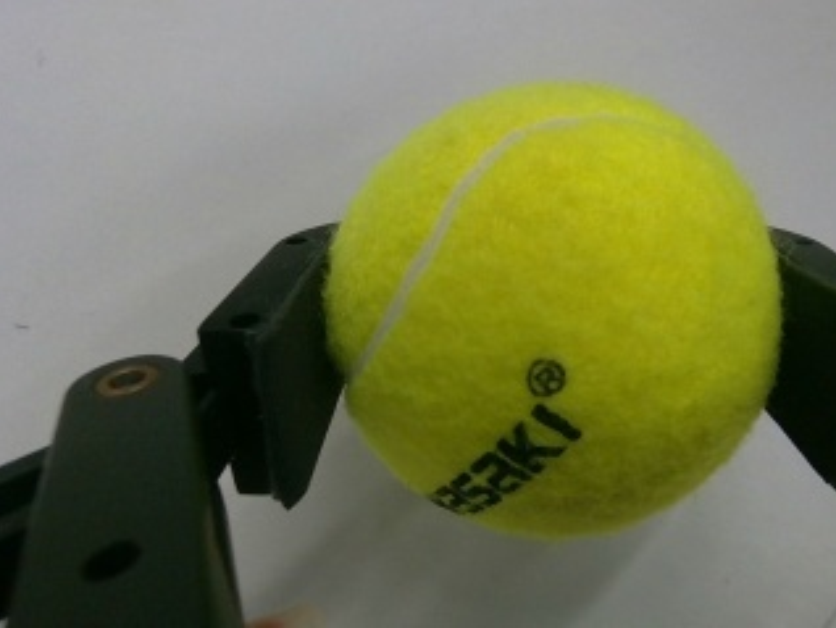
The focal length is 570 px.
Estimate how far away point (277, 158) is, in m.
0.152
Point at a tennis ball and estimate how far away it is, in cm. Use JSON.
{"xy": [553, 292], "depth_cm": 6.9}
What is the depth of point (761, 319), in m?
0.079
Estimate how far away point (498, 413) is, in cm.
7.4
